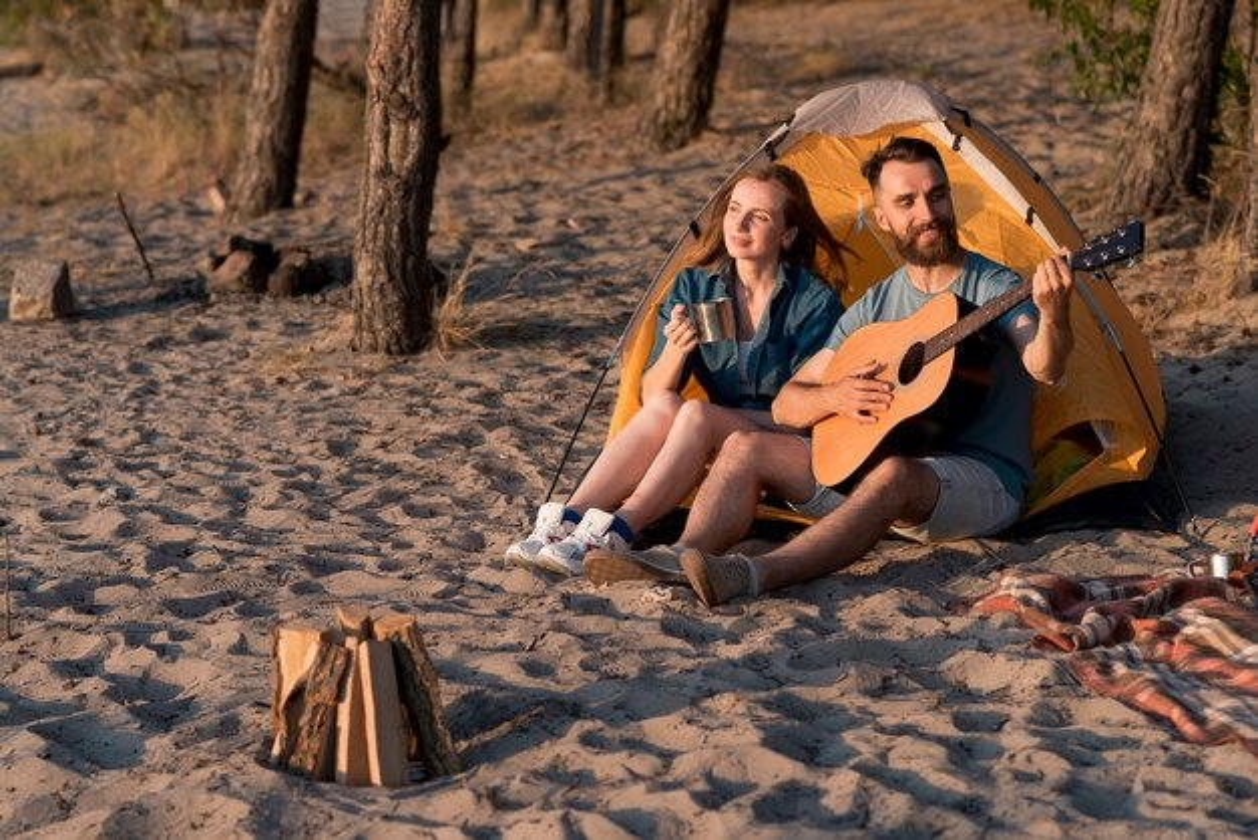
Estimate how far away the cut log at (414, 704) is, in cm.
377.3
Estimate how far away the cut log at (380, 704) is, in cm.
372.9
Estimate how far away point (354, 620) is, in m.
3.748
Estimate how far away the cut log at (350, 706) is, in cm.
374.6
